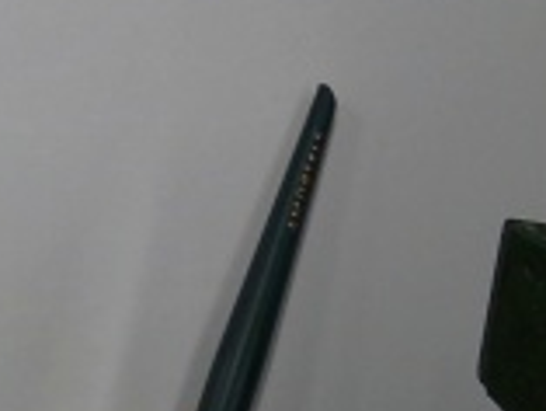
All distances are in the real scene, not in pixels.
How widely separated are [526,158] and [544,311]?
0.531ft

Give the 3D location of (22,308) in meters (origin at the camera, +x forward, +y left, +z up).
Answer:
(0.196, 0.068, -0.028)

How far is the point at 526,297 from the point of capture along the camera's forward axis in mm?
85

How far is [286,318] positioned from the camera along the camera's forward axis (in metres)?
0.209

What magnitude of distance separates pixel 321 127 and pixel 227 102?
2.8 centimetres

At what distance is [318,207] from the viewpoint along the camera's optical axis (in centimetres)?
22.0

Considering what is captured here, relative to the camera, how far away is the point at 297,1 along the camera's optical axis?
9.34 inches

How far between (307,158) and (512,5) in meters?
0.083

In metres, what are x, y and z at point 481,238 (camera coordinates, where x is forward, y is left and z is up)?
(0.227, -0.057, -0.010)

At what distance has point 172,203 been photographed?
0.697 ft

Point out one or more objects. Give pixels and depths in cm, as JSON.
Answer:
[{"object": "brush", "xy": [259, 343], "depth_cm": 19.9}]

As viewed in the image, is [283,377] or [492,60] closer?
[283,377]

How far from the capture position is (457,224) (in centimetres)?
22.6

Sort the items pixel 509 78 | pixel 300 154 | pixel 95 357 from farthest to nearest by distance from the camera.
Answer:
1. pixel 509 78
2. pixel 300 154
3. pixel 95 357

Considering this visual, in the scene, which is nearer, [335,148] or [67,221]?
[67,221]

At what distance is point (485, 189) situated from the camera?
0.231 m

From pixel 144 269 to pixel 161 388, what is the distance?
0.033 metres

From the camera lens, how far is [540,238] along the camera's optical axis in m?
0.086
